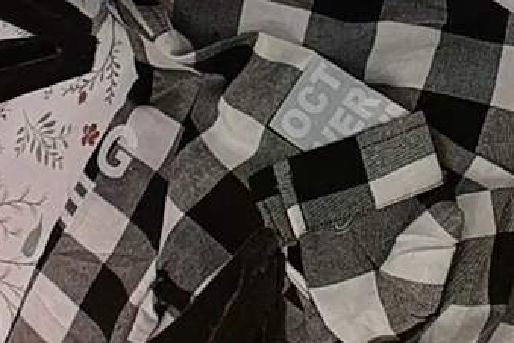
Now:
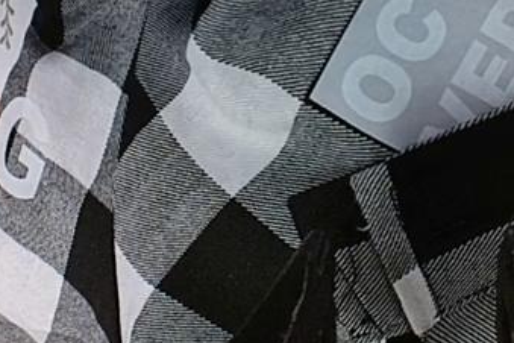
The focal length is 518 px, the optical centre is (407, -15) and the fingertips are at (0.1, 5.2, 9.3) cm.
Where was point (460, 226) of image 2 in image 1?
[319, 189]
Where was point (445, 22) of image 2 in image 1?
[326, 98]
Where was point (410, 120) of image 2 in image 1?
[309, 138]
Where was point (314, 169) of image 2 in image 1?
[268, 159]
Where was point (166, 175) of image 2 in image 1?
[200, 161]
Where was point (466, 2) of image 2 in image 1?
[336, 90]
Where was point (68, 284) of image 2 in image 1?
[132, 223]
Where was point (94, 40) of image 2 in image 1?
[168, 100]
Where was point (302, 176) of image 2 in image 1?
[263, 162]
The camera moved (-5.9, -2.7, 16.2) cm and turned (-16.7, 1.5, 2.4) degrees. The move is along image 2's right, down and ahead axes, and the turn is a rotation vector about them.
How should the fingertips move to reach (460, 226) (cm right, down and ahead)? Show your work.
Same point in image 1: (319, 189)
Lens distortion: large, but it mostly cancels out here
Without the rotation = (319, 189) rotated by (16.7, -1.5, -2.4) degrees = (316, 32)
Parallax in y = 32 - 226 = -194 px
Pixels from centre = 32 - (-15) = 47 px
Depth = (focal length * move down - pixels from centre * move ahead) / parallax = (518 * (-2.7) - 47 * 16.2) / (-194) = (-1398.6 - 761.4) / (-194) = -2160 / (-194) = 11.1 cm
Right of the camera ~ 1.2 cm
Down from the camera ~ 5.6 cm
Offset = (right, down, depth) - fingertips = (1.2, 5.6, 11.1) - (0.1, 5.2, 9.3) = (1.1, 0.4, 1.8) cm
Would closing now pinch that exact spot? maybe
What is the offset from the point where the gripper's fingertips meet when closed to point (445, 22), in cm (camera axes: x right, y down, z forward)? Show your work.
Same point in image 1: (326, 98)
Lens distortion: small
Without the rotation = (326, 98) rotated by (16.7, -1.5, -2.4) degrees = (315, -51)
Parallax in x = 315 - 445 = -130 px
Pixels from centre = 315 - 407 = -92 px
Depth = (focal length * move right - pixels from centre * move ahead) / parallax = (518 * (-5.9) - (-92) * 16.2) / (-130) = (-3056.2 - (-1490.4)) / (-130) = -1565.8 / (-130) = 12.0 cm
Right of the camera = (x - centre x) * depth / focal length = (445 - 407) * 12.0 / 518 = 0.9 cm
Down from the camera = (y - centre y) * depth / focal length = (22 - (-15)) * 12.0 / 518 = 0.9 cm
Offset = (right, down, depth) - fingertips = (0.9, 0.9, 12.0) - (0.1, 5.2, 9.3) = (0.8, -4.3, 2.7) cm
Would closing now pinch that exact spot? no
